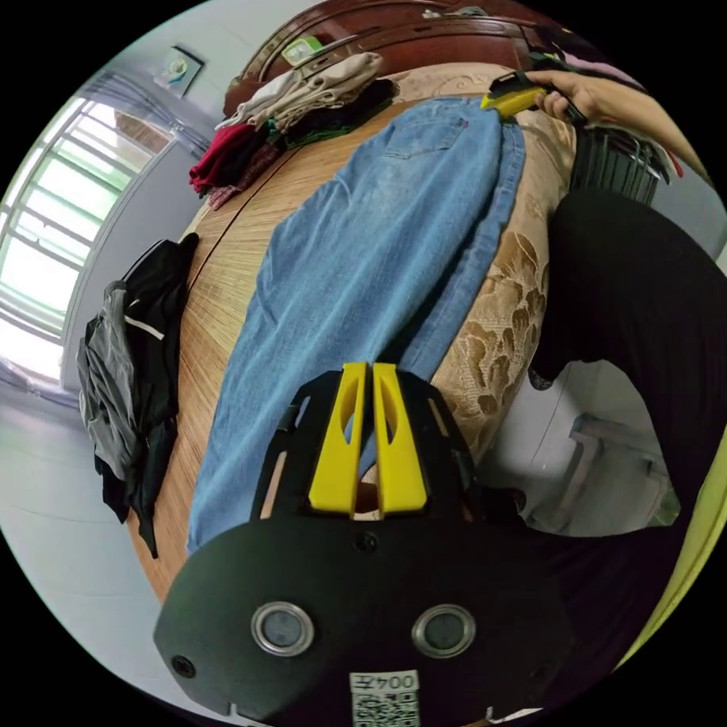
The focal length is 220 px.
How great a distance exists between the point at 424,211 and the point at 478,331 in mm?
245

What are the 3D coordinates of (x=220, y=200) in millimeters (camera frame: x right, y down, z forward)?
(-938, -1072, 1060)

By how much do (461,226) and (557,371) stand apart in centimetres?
74.5

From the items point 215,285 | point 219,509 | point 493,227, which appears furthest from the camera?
point 215,285

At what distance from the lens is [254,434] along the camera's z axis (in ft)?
1.225

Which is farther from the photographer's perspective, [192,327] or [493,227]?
[192,327]

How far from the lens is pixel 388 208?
0.385 m

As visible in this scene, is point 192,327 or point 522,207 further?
point 192,327

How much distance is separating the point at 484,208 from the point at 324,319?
0.333 meters

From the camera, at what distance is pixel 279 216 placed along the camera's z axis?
0.629 metres

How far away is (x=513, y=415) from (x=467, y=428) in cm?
88.1

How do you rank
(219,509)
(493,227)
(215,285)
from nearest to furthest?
(493,227) → (219,509) → (215,285)

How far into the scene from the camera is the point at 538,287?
0.304 meters

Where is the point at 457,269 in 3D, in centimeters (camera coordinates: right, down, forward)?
(13.4, -13.6, 29.0)

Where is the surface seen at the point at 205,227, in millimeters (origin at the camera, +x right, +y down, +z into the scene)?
(-1070, -934, 1133)

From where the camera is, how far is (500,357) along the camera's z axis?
0.930 feet

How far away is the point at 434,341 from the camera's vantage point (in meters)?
0.284

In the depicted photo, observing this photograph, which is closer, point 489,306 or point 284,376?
point 489,306

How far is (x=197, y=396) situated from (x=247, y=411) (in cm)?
30.9

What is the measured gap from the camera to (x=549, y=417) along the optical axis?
0.836m

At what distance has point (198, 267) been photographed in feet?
2.904

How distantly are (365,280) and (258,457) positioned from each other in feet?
1.181

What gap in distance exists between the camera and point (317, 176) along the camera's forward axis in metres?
0.619
